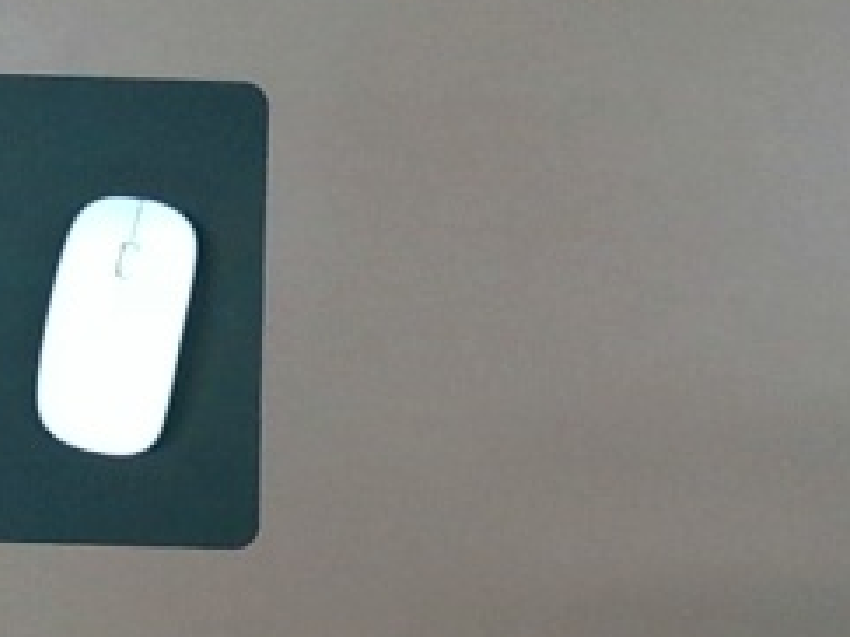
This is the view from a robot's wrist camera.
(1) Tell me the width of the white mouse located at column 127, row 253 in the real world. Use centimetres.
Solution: Around 5.8 centimetres.
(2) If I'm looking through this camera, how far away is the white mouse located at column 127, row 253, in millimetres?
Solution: Around 589 millimetres.
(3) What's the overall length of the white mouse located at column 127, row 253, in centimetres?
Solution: Around 11.1 centimetres.
